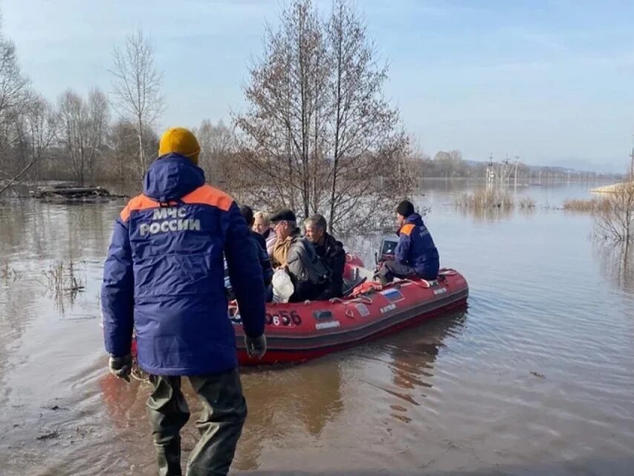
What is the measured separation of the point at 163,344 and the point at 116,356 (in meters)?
0.39

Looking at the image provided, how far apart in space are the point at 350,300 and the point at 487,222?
17597 millimetres

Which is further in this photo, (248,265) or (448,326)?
(448,326)

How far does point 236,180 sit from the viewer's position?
13.2 m

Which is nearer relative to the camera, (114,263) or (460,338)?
(114,263)

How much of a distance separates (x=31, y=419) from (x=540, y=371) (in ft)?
15.3

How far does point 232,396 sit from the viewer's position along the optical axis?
9.49ft

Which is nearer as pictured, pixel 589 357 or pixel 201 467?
pixel 201 467

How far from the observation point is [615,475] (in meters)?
3.75

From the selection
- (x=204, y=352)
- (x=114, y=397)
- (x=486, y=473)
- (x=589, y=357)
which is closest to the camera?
(x=204, y=352)

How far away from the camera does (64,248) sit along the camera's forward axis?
14.5 m

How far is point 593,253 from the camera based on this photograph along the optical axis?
49.2 ft

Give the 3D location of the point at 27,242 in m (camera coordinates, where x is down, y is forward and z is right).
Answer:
(0.13, 15.51, -7.65)

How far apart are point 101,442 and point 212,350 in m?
1.86

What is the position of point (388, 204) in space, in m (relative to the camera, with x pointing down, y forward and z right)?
(-0.85, 14.43, 1.79)

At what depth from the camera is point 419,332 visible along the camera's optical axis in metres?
7.46

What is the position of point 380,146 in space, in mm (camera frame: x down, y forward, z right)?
(-2173, 13636, 1514)

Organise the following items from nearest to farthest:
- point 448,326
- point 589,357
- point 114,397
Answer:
point 114,397
point 589,357
point 448,326

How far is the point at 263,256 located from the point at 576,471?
2984mm

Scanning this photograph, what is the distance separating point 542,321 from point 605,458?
4.01 m

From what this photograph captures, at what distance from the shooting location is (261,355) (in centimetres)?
319

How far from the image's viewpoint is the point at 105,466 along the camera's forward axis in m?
3.73

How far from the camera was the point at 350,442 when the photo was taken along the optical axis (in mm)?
4194
